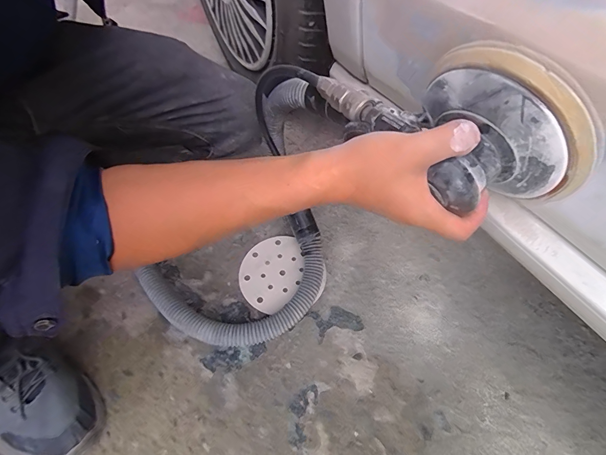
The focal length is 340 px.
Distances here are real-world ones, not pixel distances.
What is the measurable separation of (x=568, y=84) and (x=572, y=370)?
46.9 cm

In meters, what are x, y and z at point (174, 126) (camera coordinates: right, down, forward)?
(-0.182, -0.143, 0.478)

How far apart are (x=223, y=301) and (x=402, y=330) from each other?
295mm

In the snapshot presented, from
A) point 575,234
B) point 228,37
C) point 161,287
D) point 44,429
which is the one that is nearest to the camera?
point 575,234

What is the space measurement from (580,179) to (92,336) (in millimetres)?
634

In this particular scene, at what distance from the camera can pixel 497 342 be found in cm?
52.8

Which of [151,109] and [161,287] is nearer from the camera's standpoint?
[151,109]

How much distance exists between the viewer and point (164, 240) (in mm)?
265

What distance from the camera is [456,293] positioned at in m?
0.579

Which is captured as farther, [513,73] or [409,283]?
[409,283]

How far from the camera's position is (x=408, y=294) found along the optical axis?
1.895 feet

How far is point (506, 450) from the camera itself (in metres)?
0.445

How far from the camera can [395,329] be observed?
0.543m

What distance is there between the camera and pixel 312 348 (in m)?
0.524

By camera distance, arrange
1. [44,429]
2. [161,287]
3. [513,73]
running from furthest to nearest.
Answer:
[161,287]
[44,429]
[513,73]

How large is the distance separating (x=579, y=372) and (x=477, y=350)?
5.41 inches

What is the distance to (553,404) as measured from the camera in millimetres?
476

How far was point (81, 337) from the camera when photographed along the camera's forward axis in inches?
20.85

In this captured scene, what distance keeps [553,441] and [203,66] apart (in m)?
0.704

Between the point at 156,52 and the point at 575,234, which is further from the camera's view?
the point at 156,52

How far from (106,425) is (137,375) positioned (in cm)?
6.9

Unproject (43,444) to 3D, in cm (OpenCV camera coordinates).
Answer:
(-32.3, 26.9, 42.1)

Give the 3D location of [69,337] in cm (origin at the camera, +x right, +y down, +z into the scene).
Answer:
(-36.4, 17.1, 52.7)
